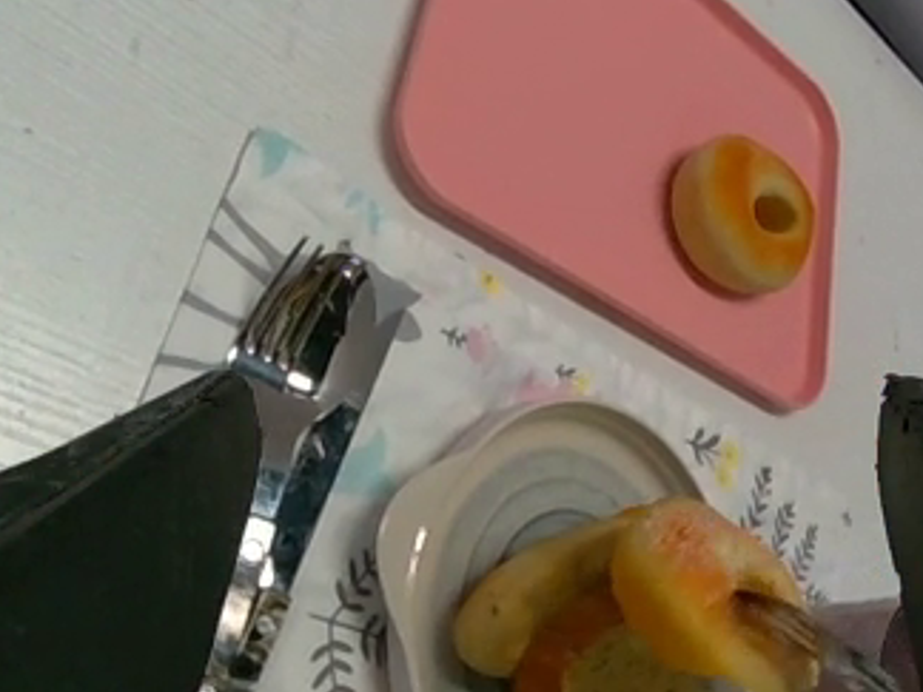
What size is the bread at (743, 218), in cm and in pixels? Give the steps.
True span ~ 8.5 cm
Endpoints: (693, 152), (789, 279)
Apparent span = sqrt((789 - 693)**2 + (279 - 152)**2) = 159 px
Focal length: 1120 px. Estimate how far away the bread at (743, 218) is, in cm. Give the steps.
Depth = focal length * true span / apparent span = 1120 * 8.5 / 159 = 59.9 cm
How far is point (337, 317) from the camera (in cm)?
39.7
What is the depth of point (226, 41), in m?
0.418
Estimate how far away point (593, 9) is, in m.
0.580
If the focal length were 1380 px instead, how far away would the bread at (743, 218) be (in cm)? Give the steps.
Depth = focal length * true span / apparent span = 1380 * 8.5 / 159 = 73.8 cm
